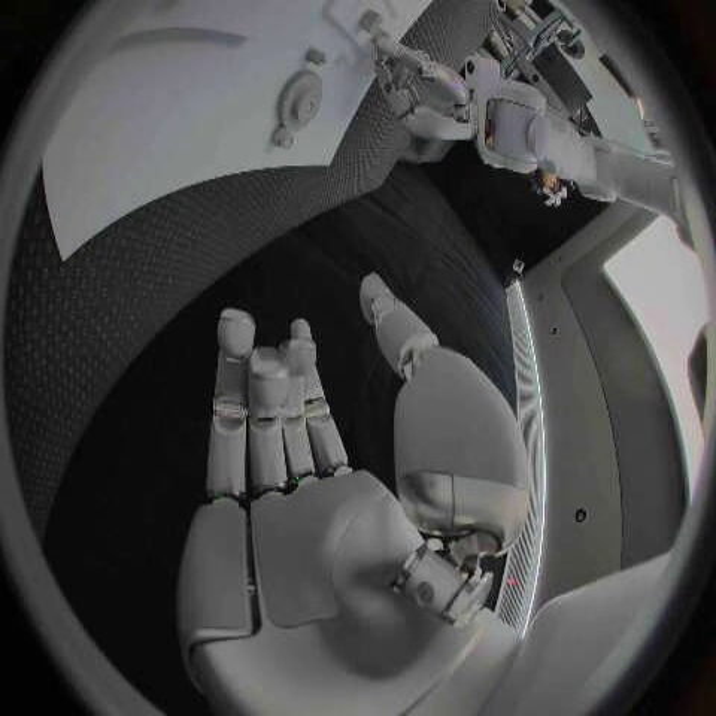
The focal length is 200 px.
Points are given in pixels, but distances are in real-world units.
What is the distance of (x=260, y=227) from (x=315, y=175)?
0.422ft

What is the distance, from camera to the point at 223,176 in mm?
153

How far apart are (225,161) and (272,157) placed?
7.0 cm

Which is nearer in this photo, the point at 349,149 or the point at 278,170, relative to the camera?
the point at 278,170

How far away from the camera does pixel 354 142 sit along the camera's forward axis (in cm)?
31.8

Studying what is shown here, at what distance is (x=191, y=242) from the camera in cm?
17.2

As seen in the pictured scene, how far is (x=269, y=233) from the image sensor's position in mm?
318

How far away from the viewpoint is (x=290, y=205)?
313mm

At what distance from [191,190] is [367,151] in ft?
1.392

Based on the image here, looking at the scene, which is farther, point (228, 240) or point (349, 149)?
point (349, 149)

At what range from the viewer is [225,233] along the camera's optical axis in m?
0.219

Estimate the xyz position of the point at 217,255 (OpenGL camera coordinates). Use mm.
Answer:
(-189, 113, -231)

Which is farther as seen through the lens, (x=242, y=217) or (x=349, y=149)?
(x=349, y=149)

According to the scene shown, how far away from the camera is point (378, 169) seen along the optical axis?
1.781 feet

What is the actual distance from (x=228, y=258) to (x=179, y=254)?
10.0 centimetres

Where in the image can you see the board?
(166, 134)

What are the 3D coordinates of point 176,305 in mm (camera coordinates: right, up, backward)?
(-236, 56, -206)

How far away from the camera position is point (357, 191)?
0.547 m
